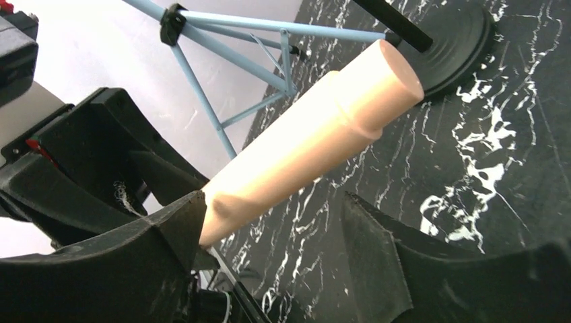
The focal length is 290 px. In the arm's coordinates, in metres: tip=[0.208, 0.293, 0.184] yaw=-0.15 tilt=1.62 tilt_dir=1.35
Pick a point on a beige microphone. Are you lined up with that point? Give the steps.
Beige microphone: at (332, 124)
Where the gripper would land if lowered vertically: (270, 199)
Offset right in the picture ~ 0.053 m
Offset up in the picture ~ 0.001 m
Picture right, in the arm's axes = (cos(yaw), sin(yaw)) = (cos(-0.15), sin(-0.15)) = (0.989, -0.149)
Picture up, in the arm's axes = (-sin(yaw), cos(yaw)) = (0.149, 0.989)
Move = offset right * picture right + offset up * picture up = 0.053 * (0.989, -0.149) + 0.001 * (0.149, 0.989) = (0.053, -0.007) m
New position = tip + move = (0.208, 0.293) + (0.053, -0.007) = (0.261, 0.286) m
Distance to move = sqrt(0.053**2 + (-0.007)**2) = 0.053 m
Lined up (within 0.02 m)? 0.053 >= 0.02, so no
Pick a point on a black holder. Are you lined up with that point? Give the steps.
Black holder: at (445, 47)
Where the gripper would land if lowered vertically: (270, 199)
Offset right in the picture ~ 0.090 m
Offset up in the picture ~ 0.191 m
Picture right, in the arm's axes = (cos(yaw), sin(yaw)) = (cos(-0.15), sin(-0.15)) = (0.989, -0.149)
Picture up, in the arm's axes = (-sin(yaw), cos(yaw)) = (0.149, 0.989)
Move = offset right * picture right + offset up * picture up = 0.090 * (0.989, -0.149) + 0.191 * (0.149, 0.989) = (0.117, 0.175) m
New position = tip + move = (0.208, 0.293) + (0.117, 0.175) = (0.325, 0.468) m
Distance to move = sqrt(0.117**2 + 0.175**2) = 0.211 m
Lined up (within 0.02 m)? 0.211 >= 0.02, so no
